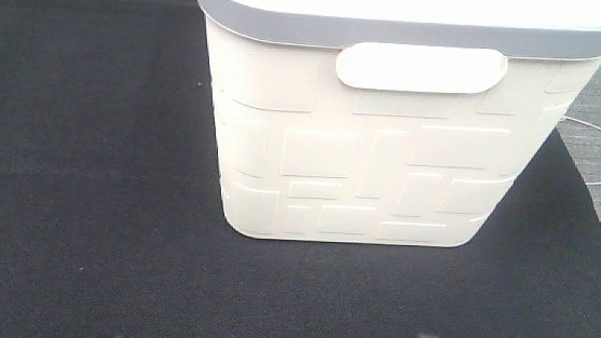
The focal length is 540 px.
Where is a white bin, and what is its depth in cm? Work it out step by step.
Pixel: (374, 135)
Opposite edges: (215, 120), (559, 120)
Size in pixels = 559 − 215 = 344 px
Real size ≈ 20.8 cm
Depth = focal length × real size / size in pixels = 540 × 20.8 / 344 = 32.7 cm
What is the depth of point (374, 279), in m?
0.431
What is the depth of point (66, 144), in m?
0.502
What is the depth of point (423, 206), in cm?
39.9
